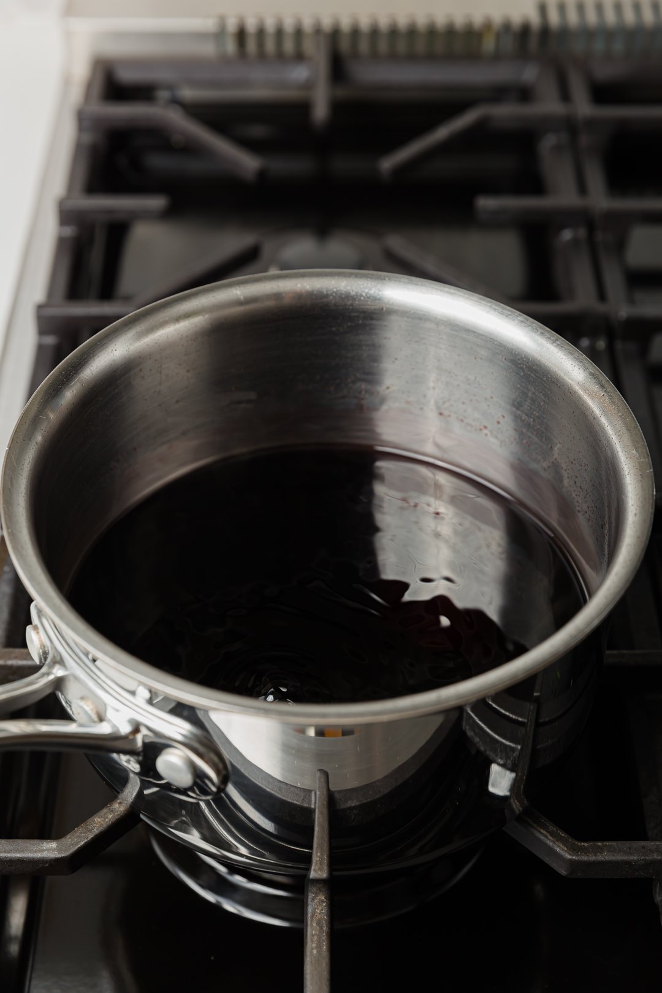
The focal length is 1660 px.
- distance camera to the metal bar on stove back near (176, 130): 0.921 m
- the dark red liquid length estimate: 0.211 m
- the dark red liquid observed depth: 0.702 m
